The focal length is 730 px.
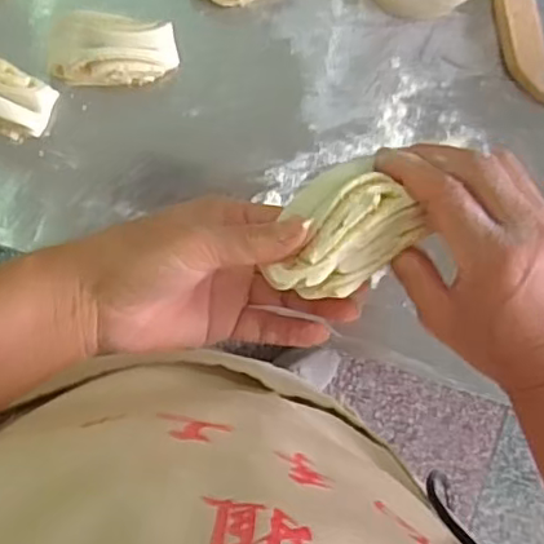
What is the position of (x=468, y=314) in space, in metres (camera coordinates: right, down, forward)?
(0.100, 0.022, 0.388)

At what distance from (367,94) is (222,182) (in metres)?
0.140

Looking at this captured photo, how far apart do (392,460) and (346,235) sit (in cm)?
14.0

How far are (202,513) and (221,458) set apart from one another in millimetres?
40

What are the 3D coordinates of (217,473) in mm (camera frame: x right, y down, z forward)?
(-19, 67, 241)

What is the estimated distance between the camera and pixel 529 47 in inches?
24.30

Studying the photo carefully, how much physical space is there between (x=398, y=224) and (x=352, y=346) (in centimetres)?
26.8

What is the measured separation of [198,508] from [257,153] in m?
0.414

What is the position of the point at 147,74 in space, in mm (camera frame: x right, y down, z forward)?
(-96, -150, 544)

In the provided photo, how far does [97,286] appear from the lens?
371 millimetres

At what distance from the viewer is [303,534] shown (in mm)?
220

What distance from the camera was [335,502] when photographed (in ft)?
0.850

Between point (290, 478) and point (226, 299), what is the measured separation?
171 mm

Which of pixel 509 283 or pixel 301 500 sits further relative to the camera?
pixel 509 283

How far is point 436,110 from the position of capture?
2.035ft

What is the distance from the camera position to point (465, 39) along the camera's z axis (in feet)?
2.032

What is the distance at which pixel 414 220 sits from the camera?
0.394m

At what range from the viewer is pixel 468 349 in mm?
401

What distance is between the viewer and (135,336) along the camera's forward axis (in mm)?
386
